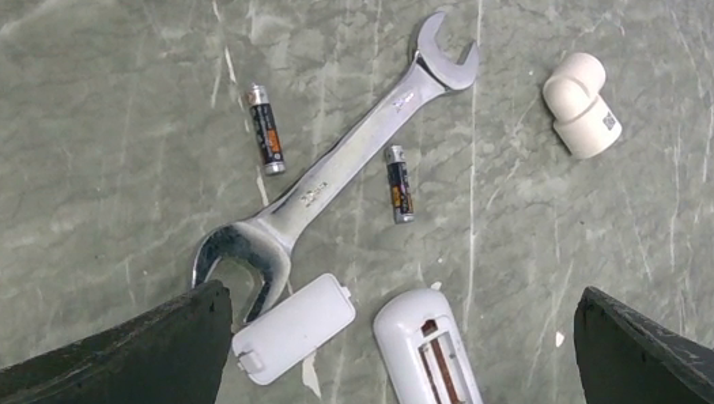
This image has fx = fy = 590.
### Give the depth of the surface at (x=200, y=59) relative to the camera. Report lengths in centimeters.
Around 28.4 centimeters.

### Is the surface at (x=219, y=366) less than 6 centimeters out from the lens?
No

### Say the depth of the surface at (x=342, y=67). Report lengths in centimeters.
32.2 centimeters, roughly.

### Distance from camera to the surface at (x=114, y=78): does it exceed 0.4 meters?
No

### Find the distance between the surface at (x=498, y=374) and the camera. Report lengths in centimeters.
34.0 centimeters, roughly.

